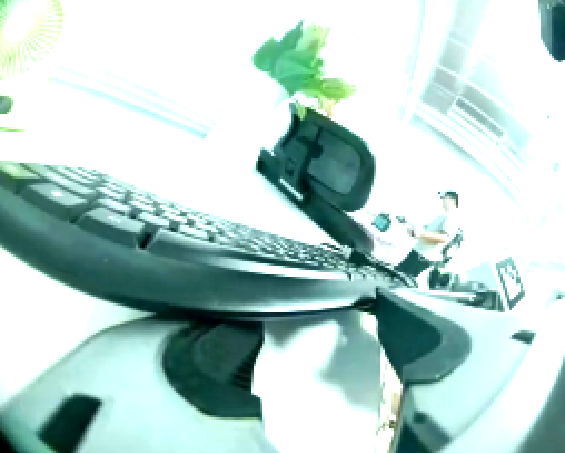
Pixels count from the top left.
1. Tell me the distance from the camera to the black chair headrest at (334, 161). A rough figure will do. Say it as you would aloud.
thirty-five centimetres
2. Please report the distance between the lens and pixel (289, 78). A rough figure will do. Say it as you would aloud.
twenty-one centimetres
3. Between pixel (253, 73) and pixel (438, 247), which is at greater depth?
pixel (438, 247)
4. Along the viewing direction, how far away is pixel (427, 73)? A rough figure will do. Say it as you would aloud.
ninety-three centimetres
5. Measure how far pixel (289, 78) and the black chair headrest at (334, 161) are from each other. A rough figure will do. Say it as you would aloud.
twenty centimetres
